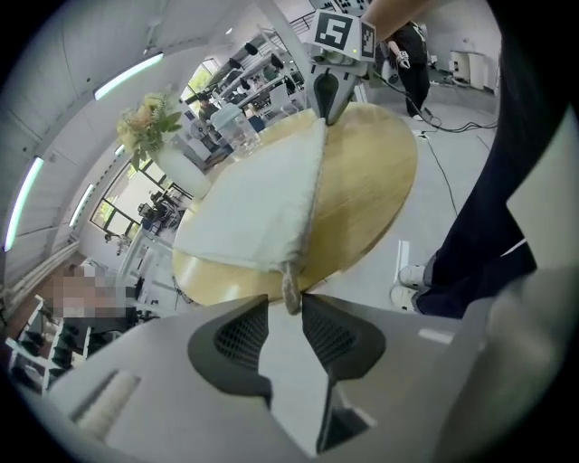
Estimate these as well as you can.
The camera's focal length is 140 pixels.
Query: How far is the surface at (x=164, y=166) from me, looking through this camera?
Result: About 259 mm from the camera.
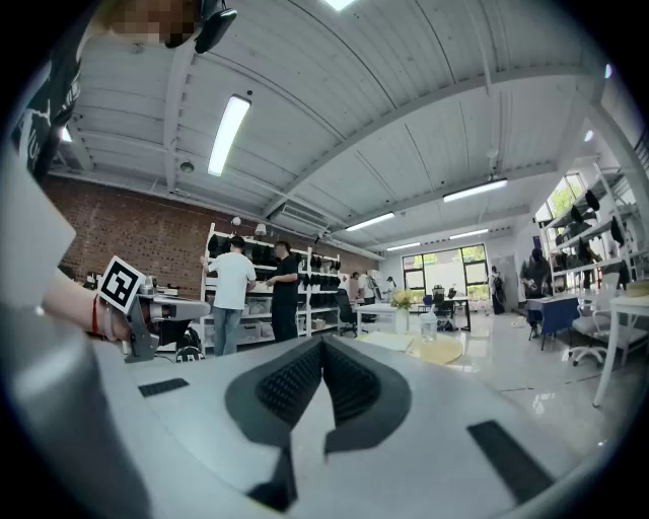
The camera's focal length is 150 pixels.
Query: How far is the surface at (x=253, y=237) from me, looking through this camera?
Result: About 2675 mm from the camera.
